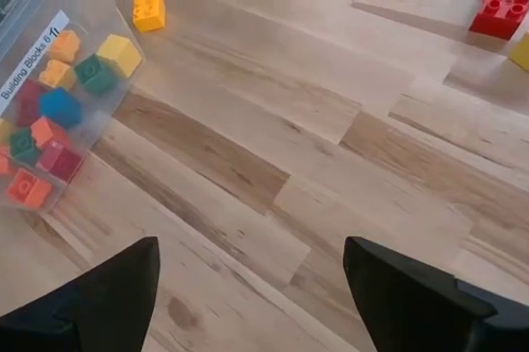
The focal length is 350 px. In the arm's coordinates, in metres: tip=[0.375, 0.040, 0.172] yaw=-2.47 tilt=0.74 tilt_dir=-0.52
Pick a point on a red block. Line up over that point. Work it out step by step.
Red block: pixel (489, 25)
Going straight down, the gripper lands at: (310, 283)
Error right in the picture ≈ 0.161 m
Error up in the picture ≈ 0.206 m
Picture right, in the arm's axes = (cos(yaw), sin(yaw)) = (cos(-2.47), sin(-2.47)) = (-0.783, -0.622)
Picture up, in the arm's axes = (-sin(yaw), cos(yaw)) = (0.622, -0.783)
Move = error right × picture right + error up × picture up = 0.161 × (-0.783, -0.622) + 0.206 × (0.622, -0.783) = (0.002, -0.261) m
New position = tip + move = (0.375, 0.040) + (0.002, -0.261) = (0.377, -0.221) m
Distance to move = √(0.002² + (-0.261)²) = 0.261 m
Lined up already (within 0.02 m)? 0.261 ≥ 0.02, so no
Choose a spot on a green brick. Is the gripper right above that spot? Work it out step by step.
Green brick: pixel (97, 78)
Going straight down, the gripper lands at: (310, 283)
Error right in the picture ≈ -0.191 m
Error up in the picture ≈ 0.199 m
Picture right, in the arm's axes = (cos(yaw), sin(yaw)) = (cos(-2.47), sin(-2.47)) = (-0.783, -0.622)
Picture up, in the arm's axes = (-sin(yaw), cos(yaw)) = (0.622, -0.783)
Move = error right × picture right + error up × picture up = -0.191 × (-0.783, -0.622) + 0.199 × (0.622, -0.783) = (0.273, -0.037) m
New position = tip + move = (0.375, 0.040) + (0.273, -0.037) = (0.648, 0.003) m
Distance to move = √(0.273² + (-0.037)²) = 0.275 m
Lined up (within 0.02 m)? 0.275 ≥ 0.02, so no
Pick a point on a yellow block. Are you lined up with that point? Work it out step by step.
Yellow block: pixel (118, 52)
Going straight down, the gripper lands at: (310, 283)
Error right in the picture ≈ -0.172 m
Error up in the picture ≈ 0.230 m
Picture right, in the arm's axes = (cos(yaw), sin(yaw)) = (cos(-2.47), sin(-2.47)) = (-0.783, -0.622)
Picture up, in the arm's axes = (-sin(yaw), cos(yaw)) = (0.622, -0.783)
Move = error right × picture right + error up × picture up = -0.172 × (-0.783, -0.622) + 0.230 × (0.622, -0.783) = (0.278, -0.073) m
New position = tip + move = (0.375, 0.040) + (0.278, -0.073) = (0.653, -0.033) m
Distance to move = √(0.278² + (-0.073)²) = 0.287 m
Lined up (within 0.02 m)? 0.287 ≥ 0.02, so no
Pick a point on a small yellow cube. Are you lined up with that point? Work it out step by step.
Small yellow cube: pixel (57, 75)
Going straight down, the gripper lands at: (310, 283)
Error right in the picture ≈ -0.204 m
Error up in the picture ≈ 0.182 m
Picture right, in the arm's axes = (cos(yaw), sin(yaw)) = (cos(-2.47), sin(-2.47)) = (-0.783, -0.622)
Picture up, in the arm's axes = (-sin(yaw), cos(yaw)) = (0.622, -0.783)
Move = error right × picture right + error up × picture up = -0.204 × (-0.783, -0.622) + 0.182 × (0.622, -0.783) = (0.273, -0.016) m
New position = tip + move = (0.375, 0.040) + (0.273, -0.016) = (0.648, 0.024) m
Distance to move = √(0.273² + (-0.016)²) = 0.273 m
Lined up (within 0.02 m)? 0.273 ≥ 0.02, so no
